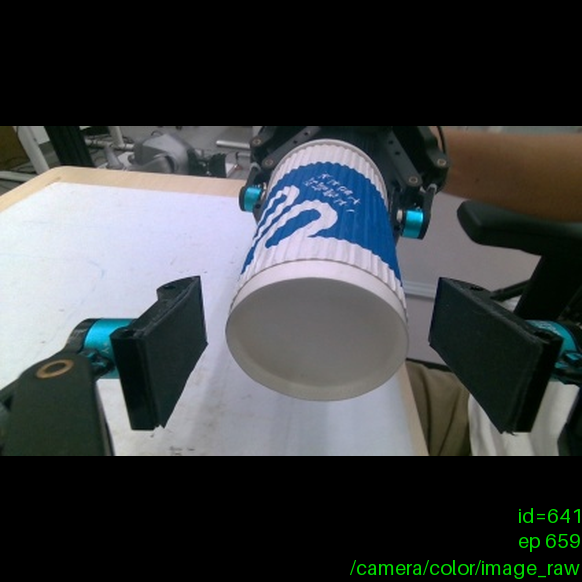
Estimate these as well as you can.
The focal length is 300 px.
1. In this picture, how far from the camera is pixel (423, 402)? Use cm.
Approx. 32.8 cm.
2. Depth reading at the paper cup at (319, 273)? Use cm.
Approx. 7.4 cm.
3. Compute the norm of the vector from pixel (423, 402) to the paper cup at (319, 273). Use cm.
Approx. 31.6 cm.
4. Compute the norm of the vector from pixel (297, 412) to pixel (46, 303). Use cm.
Approx. 26.2 cm.
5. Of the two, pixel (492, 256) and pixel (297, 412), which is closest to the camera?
Pixel (297, 412).
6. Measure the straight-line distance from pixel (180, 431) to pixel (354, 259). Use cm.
Approx. 19.2 cm.
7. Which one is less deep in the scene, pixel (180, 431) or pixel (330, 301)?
Pixel (330, 301).
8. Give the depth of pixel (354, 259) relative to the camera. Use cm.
Approx. 7.9 cm.
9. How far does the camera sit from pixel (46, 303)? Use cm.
Approx. 28.6 cm.
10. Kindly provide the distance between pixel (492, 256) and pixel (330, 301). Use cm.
Approx. 169.7 cm.
